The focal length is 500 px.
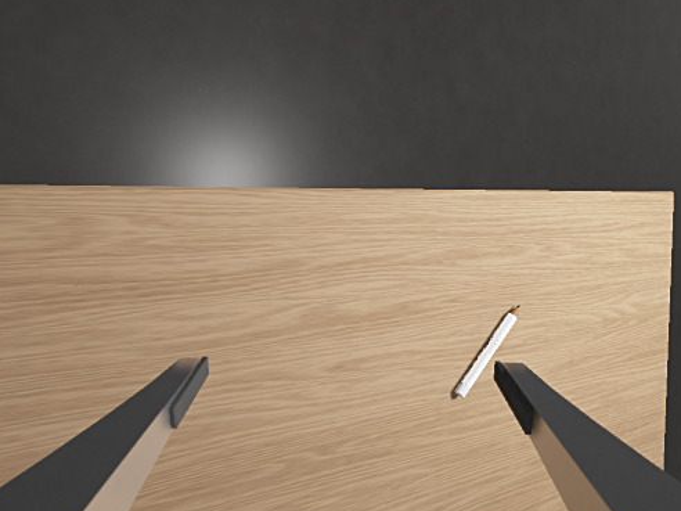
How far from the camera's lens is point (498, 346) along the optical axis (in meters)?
0.475

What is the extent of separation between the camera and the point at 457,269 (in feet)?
1.457

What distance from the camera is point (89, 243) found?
0.309 meters

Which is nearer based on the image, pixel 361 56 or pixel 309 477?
pixel 309 477

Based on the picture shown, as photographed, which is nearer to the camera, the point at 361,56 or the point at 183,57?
the point at 183,57

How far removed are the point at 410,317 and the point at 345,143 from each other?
2.350 feet

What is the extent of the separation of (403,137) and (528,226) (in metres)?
0.707

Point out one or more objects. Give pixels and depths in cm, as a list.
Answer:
- pencil (486, 353): 45.7 cm

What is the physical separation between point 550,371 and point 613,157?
121.9 cm

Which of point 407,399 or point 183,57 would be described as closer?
point 407,399

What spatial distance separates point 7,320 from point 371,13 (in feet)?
3.281

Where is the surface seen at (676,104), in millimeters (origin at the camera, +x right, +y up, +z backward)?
(1085, 488, -1608)

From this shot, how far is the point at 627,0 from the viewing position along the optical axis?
146.0 centimetres

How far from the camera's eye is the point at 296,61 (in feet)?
3.316

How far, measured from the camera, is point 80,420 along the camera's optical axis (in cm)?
31.7

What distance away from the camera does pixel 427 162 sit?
117.9cm

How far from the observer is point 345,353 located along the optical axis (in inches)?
15.72

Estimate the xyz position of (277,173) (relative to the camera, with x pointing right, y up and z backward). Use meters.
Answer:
(-0.127, 0.165, -1.013)
